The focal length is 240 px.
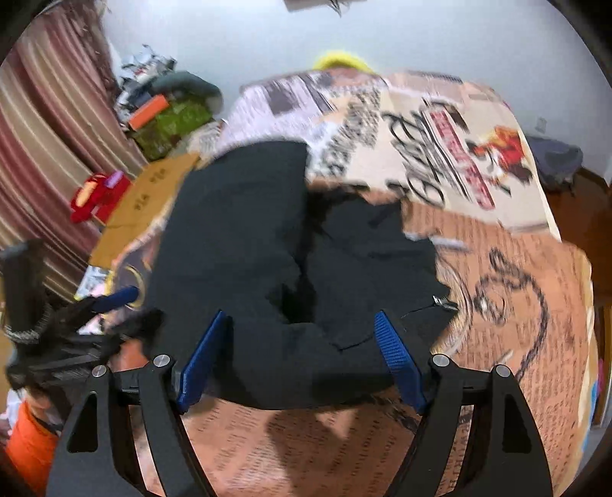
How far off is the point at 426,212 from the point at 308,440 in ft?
0.906

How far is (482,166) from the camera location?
1.009ft

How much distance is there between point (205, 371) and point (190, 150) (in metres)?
1.103

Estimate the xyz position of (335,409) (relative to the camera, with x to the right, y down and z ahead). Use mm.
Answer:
(29, 122, 153)

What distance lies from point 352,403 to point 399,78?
0.617 meters

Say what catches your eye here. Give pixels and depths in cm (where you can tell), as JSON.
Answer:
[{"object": "cardboard box", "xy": [149, 194], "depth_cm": 69.2}, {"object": "printed bed cover", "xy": [508, 306]}]

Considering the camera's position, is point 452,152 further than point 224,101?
No

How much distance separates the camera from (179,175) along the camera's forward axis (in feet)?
2.331

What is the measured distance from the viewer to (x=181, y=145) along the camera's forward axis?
38.89 inches

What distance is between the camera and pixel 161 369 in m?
0.062

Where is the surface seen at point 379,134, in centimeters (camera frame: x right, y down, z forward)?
(15.7, -23.0, 39.9)

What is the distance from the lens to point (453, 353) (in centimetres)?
16.8

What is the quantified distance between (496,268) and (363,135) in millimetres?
335

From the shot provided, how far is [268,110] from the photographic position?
1.603 feet

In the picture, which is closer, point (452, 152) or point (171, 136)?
point (452, 152)

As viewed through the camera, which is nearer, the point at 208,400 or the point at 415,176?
the point at 208,400

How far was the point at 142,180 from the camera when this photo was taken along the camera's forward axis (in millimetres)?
775

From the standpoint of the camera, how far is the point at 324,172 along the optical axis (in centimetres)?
30.6
